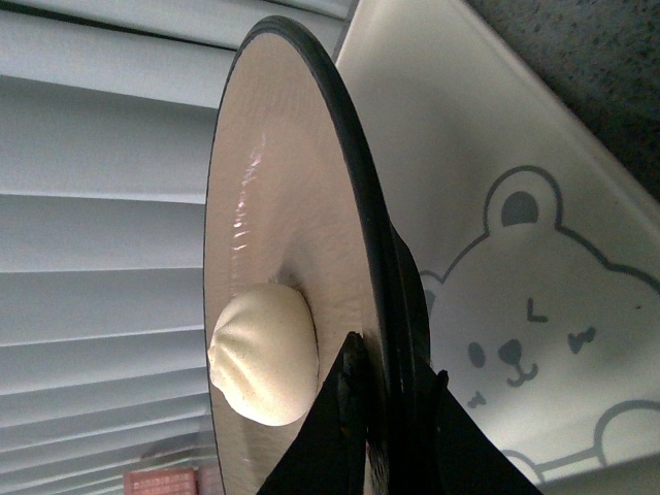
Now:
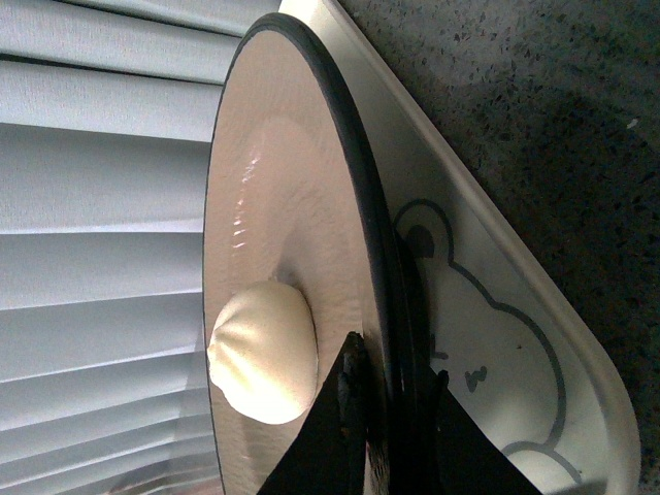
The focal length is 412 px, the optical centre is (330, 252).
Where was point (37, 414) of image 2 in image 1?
[85, 375]
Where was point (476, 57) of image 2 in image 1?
[602, 20]
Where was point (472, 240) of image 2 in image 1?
[586, 204]
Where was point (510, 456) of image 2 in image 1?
[622, 413]
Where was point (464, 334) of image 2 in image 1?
[569, 297]
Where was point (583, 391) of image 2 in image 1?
out of view
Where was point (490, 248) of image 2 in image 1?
[608, 210]
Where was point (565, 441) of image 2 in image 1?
out of view
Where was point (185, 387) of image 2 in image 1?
hidden
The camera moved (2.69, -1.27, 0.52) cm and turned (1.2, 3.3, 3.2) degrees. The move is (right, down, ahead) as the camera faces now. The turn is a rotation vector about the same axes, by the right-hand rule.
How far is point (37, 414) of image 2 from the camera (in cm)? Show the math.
Match in image 1: (85, 375)
Lens distortion: small
Without the rotation = (85, 375) rotated by (-1.2, -3.3, -3.2) degrees = (58, 404)
Shift in x = 58 - 37 = 21 px
Pixels from centre = 58 - 330 = -272 px
Depth = (focal length * move right - pixels from centre * move ahead) / shift = (412 * 2.69 - (-272) * 0.52) / 21 = (1108.28 - (-141.44)) / 21 = 1249.72 / 21 = 59.5 cm
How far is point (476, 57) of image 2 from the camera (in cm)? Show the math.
Match in image 1: (602, 20)
Lens distortion: small
Without the rotation = (602, 20) rotated by (-1.2, -3.3, -3.2) degrees = (554, 25)
Shift in x = 554 - 476 = 78 px
Pixels from centre = 554 - 330 = 224 px
Depth = (focal length * move right - pixels from centre * move ahead) / shift = (412 * 2.69 - 224 * 0.52) / 78 = (1108.28 - 116.48) / 78 = 991.8 / 78 = 12.7 cm
